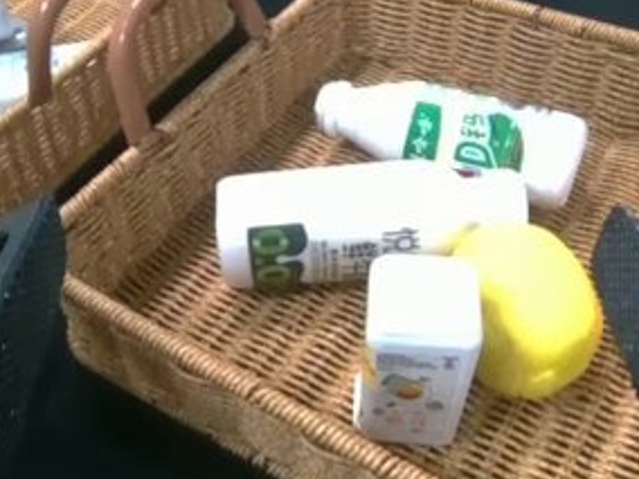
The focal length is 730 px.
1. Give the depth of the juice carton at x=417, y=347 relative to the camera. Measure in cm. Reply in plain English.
Seen from the camera, the juice carton at x=417, y=347 lies at a depth of 26.8 cm.
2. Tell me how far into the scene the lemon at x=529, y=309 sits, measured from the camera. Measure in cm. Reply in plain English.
The lemon at x=529, y=309 appears at a camera distance of 30.2 cm.
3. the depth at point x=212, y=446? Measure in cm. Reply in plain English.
The estimated depth of point x=212, y=446 from the camera is 32.8 cm.
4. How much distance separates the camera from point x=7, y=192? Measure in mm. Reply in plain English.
The distance between the lens and point x=7, y=192 is 412 mm.
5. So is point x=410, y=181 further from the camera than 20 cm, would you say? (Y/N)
Y.
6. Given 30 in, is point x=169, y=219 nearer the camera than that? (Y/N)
Y.
